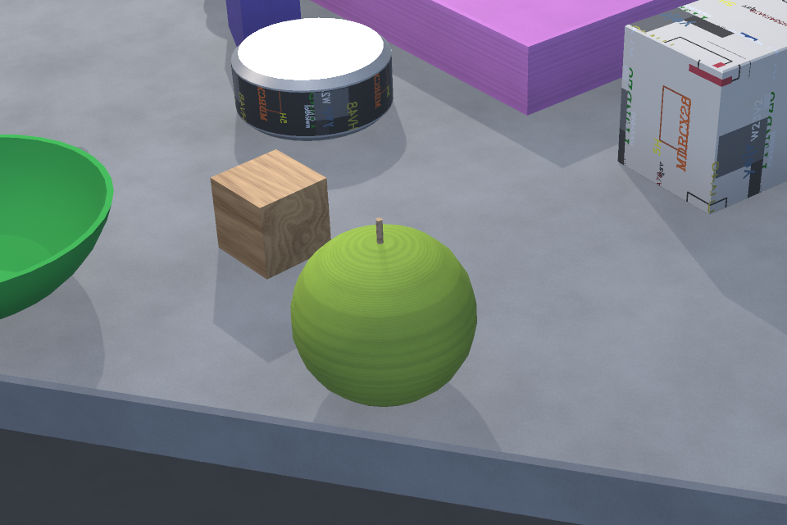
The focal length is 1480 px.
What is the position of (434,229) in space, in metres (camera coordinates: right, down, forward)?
(0.019, -0.016, 0.690)

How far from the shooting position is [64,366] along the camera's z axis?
611 mm

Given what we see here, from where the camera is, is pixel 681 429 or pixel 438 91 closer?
pixel 681 429

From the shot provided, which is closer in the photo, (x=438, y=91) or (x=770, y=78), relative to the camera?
(x=770, y=78)

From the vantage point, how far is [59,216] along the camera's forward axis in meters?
0.684

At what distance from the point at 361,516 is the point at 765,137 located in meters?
1.203

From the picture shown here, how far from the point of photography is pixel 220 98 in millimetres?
812

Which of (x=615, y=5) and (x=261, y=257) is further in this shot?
(x=615, y=5)

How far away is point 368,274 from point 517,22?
370mm

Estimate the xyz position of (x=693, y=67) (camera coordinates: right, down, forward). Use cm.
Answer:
(13.5, -8.8, 66.5)

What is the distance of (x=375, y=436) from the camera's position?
567mm

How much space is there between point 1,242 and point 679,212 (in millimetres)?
317

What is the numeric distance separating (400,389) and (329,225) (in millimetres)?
140

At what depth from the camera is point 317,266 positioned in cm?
55.8

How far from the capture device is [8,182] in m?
0.697

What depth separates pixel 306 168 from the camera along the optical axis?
0.667m

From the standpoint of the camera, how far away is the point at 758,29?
0.685 meters
